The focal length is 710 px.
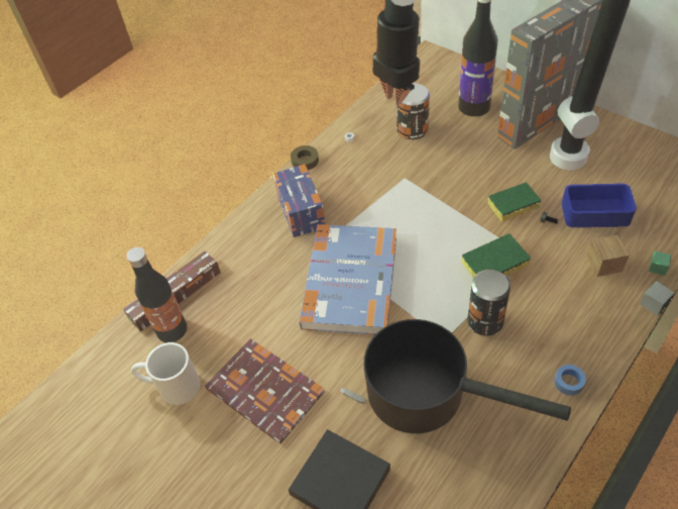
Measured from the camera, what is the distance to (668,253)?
4.538ft

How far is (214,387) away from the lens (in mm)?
1261

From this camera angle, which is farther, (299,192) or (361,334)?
(299,192)

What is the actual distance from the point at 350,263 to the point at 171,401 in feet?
1.388

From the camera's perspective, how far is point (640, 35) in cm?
147.9

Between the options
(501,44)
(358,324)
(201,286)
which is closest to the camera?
(358,324)

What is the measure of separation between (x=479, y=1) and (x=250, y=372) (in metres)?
0.881

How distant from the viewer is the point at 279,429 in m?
1.201

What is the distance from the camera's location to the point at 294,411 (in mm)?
1220

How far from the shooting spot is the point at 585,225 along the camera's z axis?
4.707 ft

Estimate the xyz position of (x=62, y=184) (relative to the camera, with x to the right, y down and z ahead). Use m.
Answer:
(-1.072, -0.271, 2.750)

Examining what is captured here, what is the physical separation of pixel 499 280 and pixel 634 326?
28.0 cm

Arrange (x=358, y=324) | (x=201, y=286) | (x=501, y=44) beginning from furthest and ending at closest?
(x=501, y=44) → (x=201, y=286) → (x=358, y=324)

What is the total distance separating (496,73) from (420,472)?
1044 mm

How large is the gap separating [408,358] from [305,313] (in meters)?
0.207

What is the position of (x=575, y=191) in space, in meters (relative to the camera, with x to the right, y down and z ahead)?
(0.488, -0.130, 1.463)

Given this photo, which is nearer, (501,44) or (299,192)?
(299,192)

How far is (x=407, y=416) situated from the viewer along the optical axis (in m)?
1.141

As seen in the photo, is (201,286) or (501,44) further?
(501,44)

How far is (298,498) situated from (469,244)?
60.4 centimetres

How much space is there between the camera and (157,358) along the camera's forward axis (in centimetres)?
124.5

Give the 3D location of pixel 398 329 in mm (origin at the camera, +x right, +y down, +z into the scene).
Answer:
(102, 131, 1234)

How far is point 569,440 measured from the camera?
1.164 m
